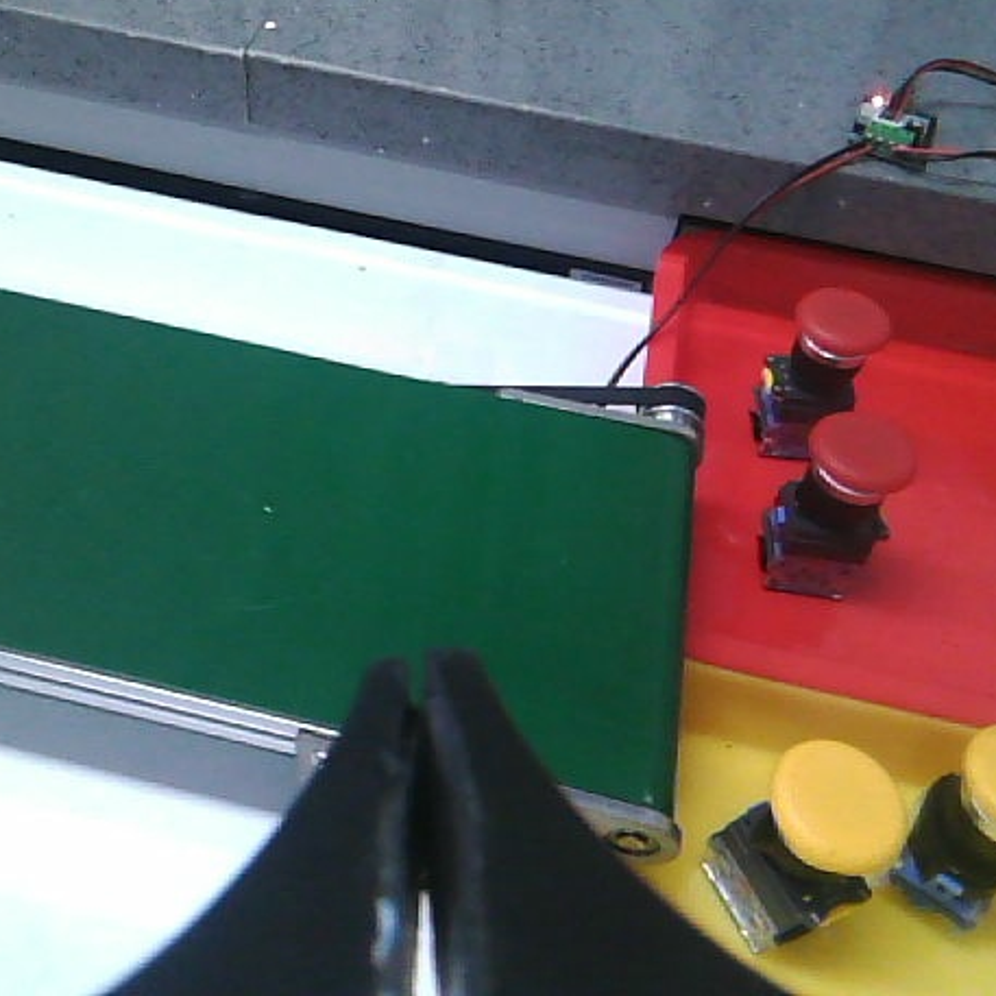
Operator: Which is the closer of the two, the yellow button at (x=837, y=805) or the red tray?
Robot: yellow button
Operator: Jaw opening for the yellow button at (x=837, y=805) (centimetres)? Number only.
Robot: 3.7
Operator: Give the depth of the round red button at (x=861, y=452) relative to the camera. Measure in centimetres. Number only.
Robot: 39.3
